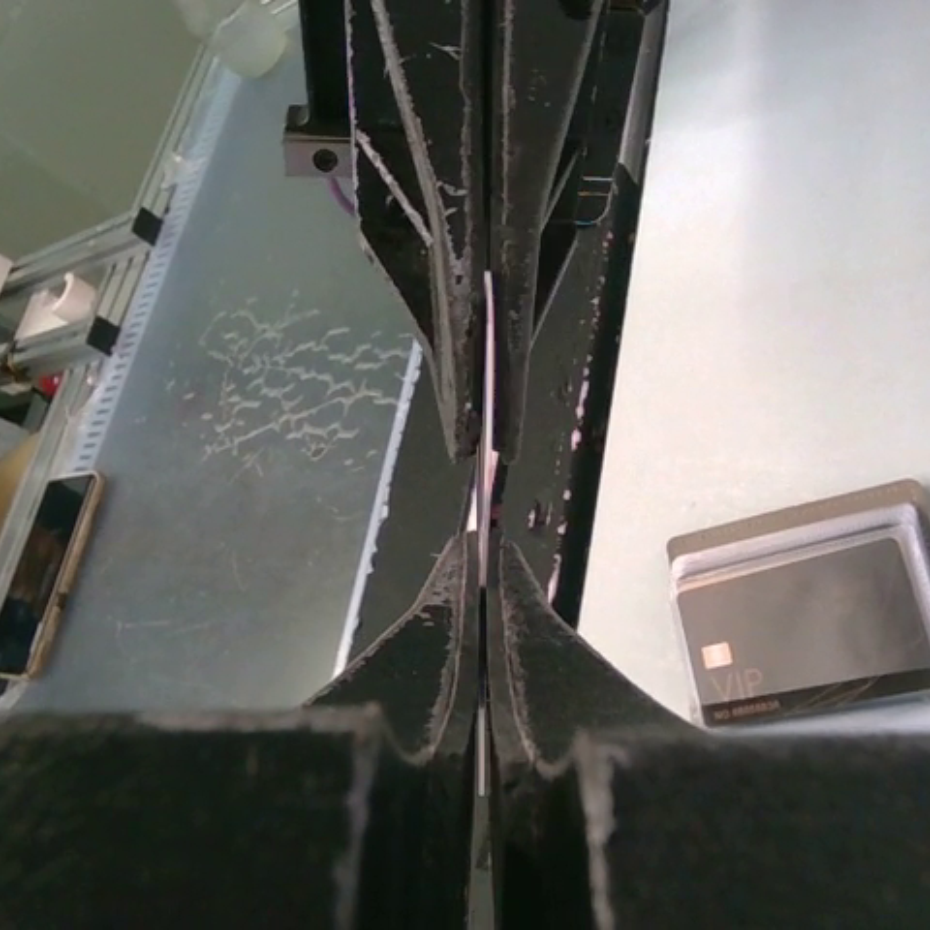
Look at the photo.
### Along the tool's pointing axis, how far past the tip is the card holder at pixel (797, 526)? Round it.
11 centimetres

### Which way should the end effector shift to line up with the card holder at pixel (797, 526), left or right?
Right

